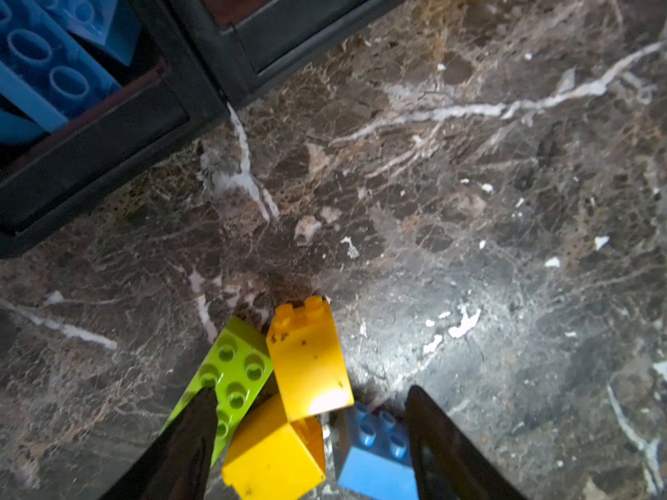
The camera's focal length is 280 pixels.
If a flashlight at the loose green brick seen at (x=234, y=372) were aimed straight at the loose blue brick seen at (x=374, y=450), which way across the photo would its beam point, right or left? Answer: right
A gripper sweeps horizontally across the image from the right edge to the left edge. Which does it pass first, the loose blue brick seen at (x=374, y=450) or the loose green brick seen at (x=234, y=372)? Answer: the loose blue brick
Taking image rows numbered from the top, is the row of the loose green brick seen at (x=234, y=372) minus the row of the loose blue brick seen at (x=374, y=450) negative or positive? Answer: negative
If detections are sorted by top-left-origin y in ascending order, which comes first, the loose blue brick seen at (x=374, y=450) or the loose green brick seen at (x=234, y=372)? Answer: the loose green brick
